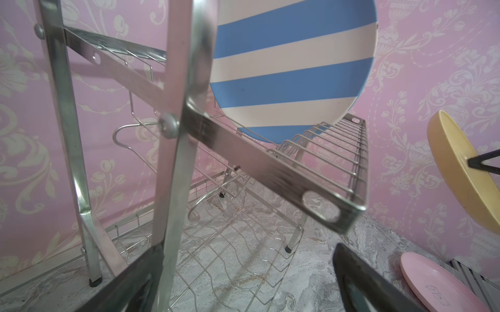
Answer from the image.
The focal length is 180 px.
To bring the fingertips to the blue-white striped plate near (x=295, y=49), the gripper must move 2.5 inches right, 3.9 inches up and 7.3 inches forward.
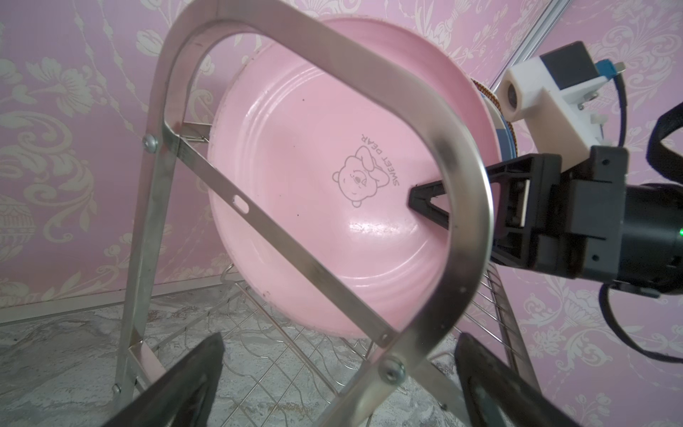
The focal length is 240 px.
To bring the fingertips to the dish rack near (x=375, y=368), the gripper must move 0.6 inches right, 0.4 inches down and 0.1 inches back.
